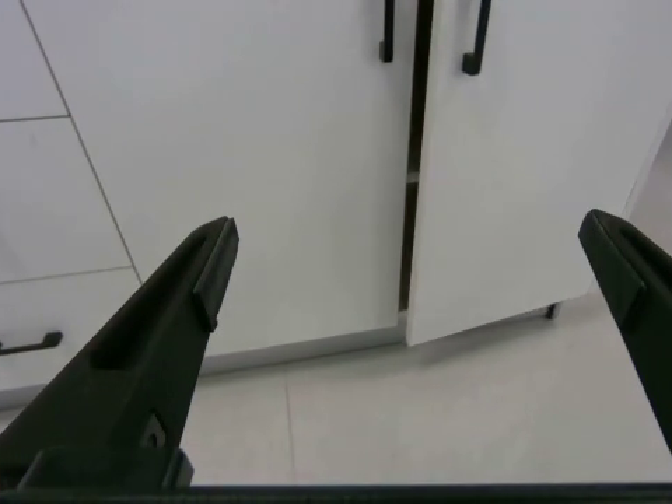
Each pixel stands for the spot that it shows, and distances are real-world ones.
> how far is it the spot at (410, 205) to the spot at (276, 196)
About 19.5cm apart.
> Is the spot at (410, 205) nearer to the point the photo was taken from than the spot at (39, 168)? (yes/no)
No
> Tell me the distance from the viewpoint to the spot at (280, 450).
I'd estimate 75.2cm.
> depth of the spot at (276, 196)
61.1cm from the camera.
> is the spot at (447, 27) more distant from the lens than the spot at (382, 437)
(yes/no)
No
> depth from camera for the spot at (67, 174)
The spot at (67, 174) sits about 56.3cm away.
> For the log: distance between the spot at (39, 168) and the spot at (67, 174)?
They're about 2.8cm apart.
